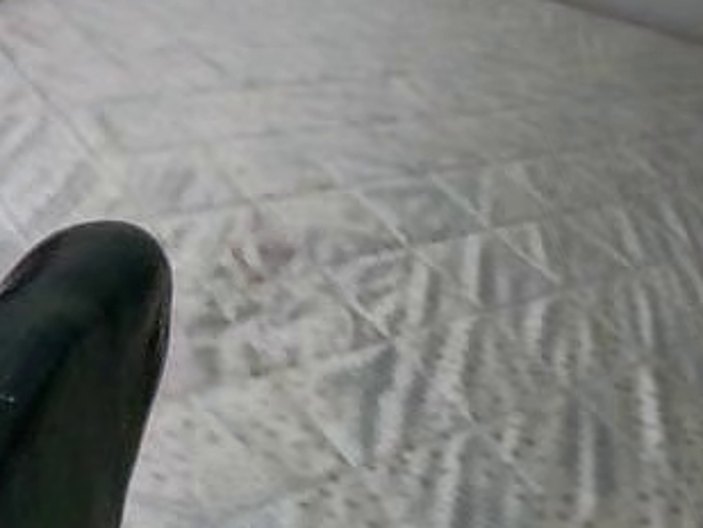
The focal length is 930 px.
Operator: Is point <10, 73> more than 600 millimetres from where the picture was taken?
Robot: yep
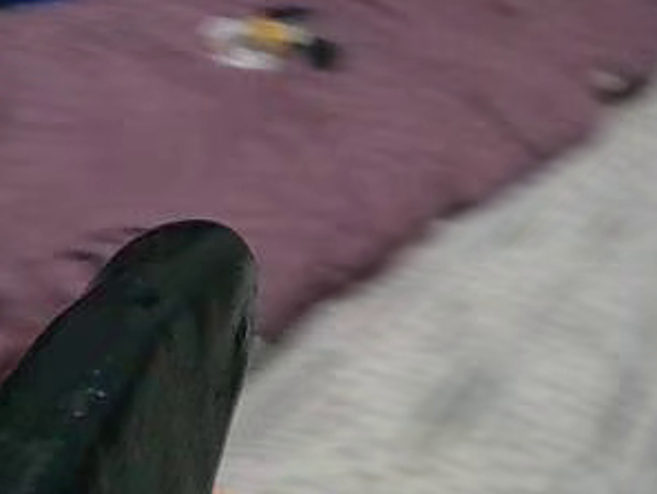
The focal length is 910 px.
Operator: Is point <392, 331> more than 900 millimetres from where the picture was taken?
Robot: nope
